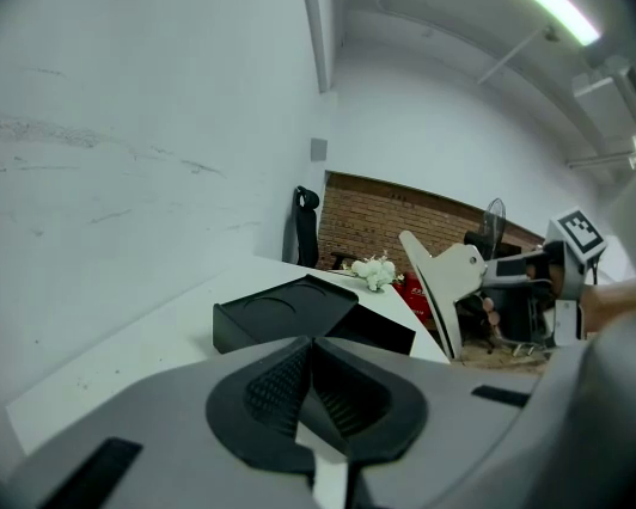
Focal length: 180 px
### Depth reading at the surface at column 370, row 128, in metres? Number only.
1.55

### Compute the depth of the spot seen at column 286, row 311 in camera coordinates. (in metres) Number only.
0.29

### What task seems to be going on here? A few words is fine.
Handling a black box with grippers

### What's the distance to the surface at column 306, row 176 from the camera position, in metres? Number only.
1.63

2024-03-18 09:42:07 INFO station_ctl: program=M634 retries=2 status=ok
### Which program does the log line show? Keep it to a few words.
Program M634

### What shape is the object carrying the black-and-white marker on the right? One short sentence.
It's roughly a cube.

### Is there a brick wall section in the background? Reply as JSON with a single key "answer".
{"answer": "yes"}

